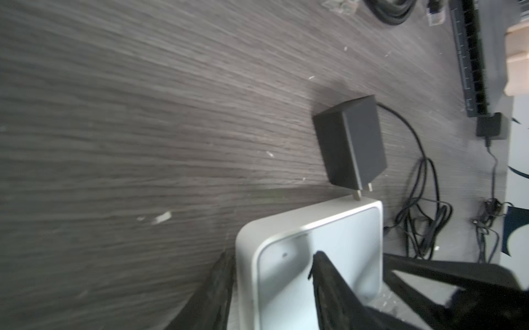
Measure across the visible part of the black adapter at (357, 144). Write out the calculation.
True size ≈ 3.9 cm
Edges: (322, 154), (381, 139)
Size in the image = sqrt((381 - 322)^2 + (154 - 139)^2) = 61 px
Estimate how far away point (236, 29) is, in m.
0.097
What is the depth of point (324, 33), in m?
0.128
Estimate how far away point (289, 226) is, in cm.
9.7
